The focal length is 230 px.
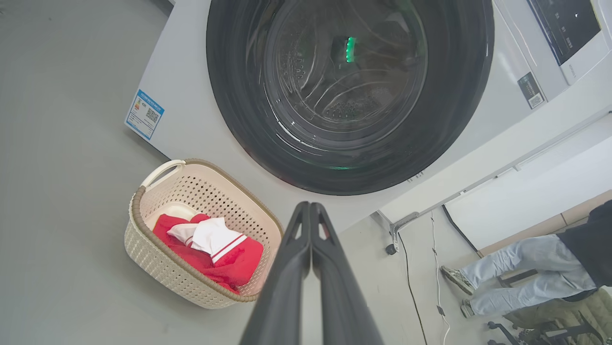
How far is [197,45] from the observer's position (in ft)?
1.430

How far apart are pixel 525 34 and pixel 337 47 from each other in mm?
302

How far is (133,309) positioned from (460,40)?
0.689m

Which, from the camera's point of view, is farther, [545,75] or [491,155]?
[491,155]

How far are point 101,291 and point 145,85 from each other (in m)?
0.407

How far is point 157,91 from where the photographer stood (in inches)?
19.59

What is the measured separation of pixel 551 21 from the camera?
0.344m

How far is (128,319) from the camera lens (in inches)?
14.74

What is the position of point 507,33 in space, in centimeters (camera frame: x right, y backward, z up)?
(31.9, -36.0, 23.9)

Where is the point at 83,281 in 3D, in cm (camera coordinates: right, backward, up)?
(-35.6, -35.1, -15.7)

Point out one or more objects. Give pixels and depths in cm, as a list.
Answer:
- cream basket (143, 248): 37.1 cm

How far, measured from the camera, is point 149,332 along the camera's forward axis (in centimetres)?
38.9

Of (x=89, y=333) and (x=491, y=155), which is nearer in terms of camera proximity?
(x=89, y=333)

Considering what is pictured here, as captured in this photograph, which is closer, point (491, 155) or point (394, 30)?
point (394, 30)

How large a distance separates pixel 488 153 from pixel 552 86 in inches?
25.98

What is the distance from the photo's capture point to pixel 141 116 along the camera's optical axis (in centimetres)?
53.1

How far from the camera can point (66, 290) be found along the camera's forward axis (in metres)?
0.331

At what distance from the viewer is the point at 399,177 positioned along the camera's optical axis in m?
0.446
